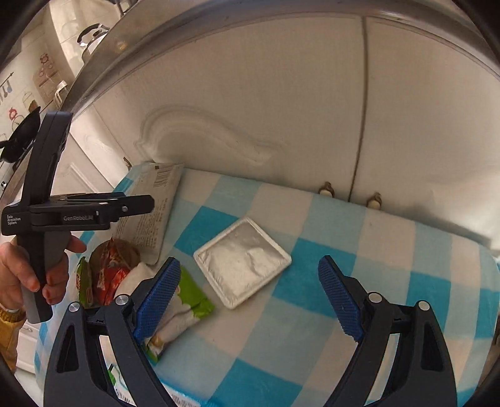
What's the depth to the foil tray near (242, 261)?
Measured from the camera, the foil tray near (242, 261) is 0.163 metres away.
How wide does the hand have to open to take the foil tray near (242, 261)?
The foil tray near (242, 261) is approximately 0.068 metres in width.
